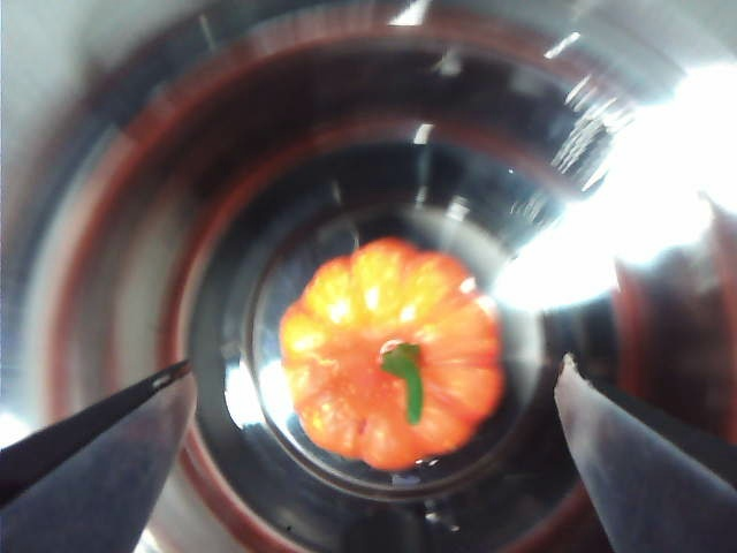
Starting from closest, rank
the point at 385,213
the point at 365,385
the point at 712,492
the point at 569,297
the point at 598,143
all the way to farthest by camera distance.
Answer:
1. the point at 712,492
2. the point at 365,385
3. the point at 598,143
4. the point at 569,297
5. the point at 385,213

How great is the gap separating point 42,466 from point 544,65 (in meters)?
0.176

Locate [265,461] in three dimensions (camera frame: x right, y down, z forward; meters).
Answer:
(-0.047, 0.078, 0.217)

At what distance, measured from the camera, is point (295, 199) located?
0.763ft

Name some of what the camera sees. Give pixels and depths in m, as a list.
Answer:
- pumpkin (388,353): 0.160 m

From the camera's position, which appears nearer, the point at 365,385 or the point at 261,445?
the point at 365,385

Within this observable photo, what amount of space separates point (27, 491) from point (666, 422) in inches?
4.28

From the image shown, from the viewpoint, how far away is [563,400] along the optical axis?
0.128 meters

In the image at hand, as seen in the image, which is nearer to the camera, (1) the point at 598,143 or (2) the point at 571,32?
(2) the point at 571,32

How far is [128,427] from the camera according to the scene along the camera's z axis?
9.8 cm

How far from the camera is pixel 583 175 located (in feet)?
0.657

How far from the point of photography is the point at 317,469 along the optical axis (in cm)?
21.5

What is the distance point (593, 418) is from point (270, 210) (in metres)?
0.162

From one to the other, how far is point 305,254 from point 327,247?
0.010 metres

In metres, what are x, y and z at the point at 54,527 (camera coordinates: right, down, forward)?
(-0.050, 0.039, 0.080)

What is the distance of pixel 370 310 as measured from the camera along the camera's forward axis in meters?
0.166

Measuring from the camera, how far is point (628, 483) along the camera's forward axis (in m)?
0.102

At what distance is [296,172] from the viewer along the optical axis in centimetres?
22.7
